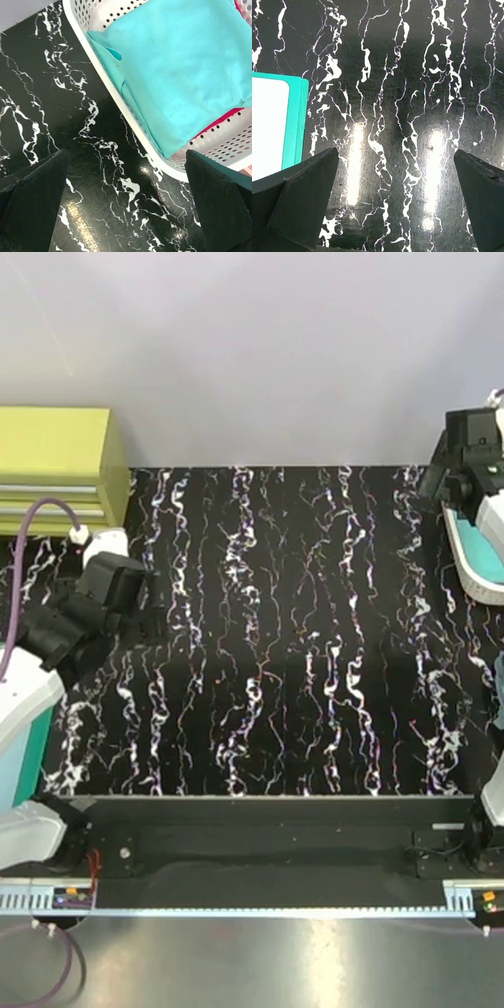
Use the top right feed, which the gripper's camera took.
Approach-axis distance from fingertips to the clipboard at [257, 131], please.
12.1 centimeters forward.
Would you say the clipboard at [257, 131] is left or right of the gripper?
Pretty sure it's left.
